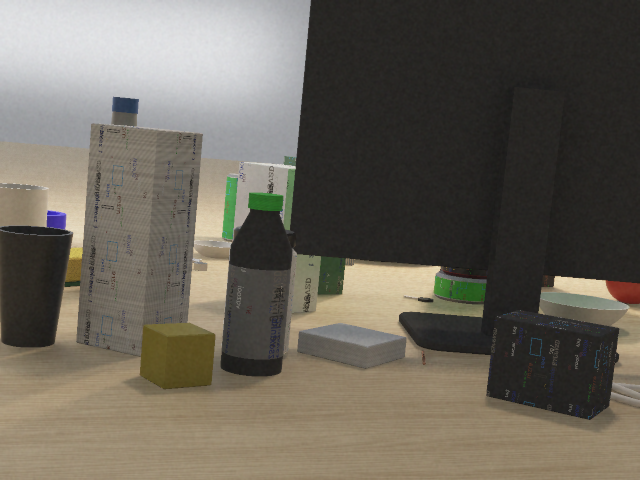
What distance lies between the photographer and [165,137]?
2.835ft

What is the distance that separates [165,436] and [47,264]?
0.263 meters

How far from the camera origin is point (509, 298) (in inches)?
42.19

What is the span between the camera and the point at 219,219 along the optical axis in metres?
2.191

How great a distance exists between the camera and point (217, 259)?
5.072ft

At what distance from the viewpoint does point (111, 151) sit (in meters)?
0.875

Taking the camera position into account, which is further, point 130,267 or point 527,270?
point 527,270

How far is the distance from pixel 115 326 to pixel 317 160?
305 millimetres

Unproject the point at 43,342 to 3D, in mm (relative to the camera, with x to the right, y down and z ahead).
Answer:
(-246, 91, 876)

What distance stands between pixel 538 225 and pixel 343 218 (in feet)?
0.693

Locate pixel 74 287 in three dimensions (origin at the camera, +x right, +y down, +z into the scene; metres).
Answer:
(-0.296, 0.057, 1.185)

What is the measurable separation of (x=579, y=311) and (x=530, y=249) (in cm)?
17.3

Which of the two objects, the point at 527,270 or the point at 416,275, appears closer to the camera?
the point at 527,270

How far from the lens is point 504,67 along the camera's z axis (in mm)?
1069

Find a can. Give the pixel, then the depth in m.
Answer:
(459, 289), 1.339 m

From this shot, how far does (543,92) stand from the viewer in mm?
1048

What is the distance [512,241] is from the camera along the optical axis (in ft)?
3.493

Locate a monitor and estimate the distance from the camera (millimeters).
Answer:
(473, 145), 1077 millimeters

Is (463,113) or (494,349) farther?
(463,113)
